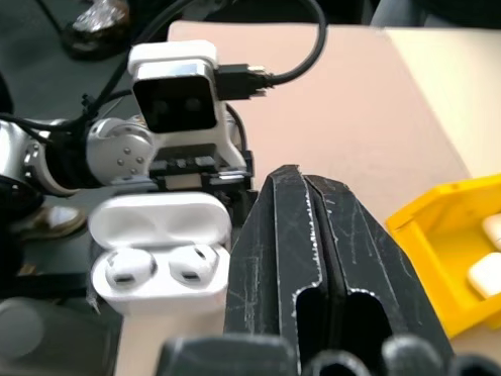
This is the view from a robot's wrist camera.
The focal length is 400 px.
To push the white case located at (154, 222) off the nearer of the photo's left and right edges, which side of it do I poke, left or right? Right
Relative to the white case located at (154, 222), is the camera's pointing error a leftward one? No
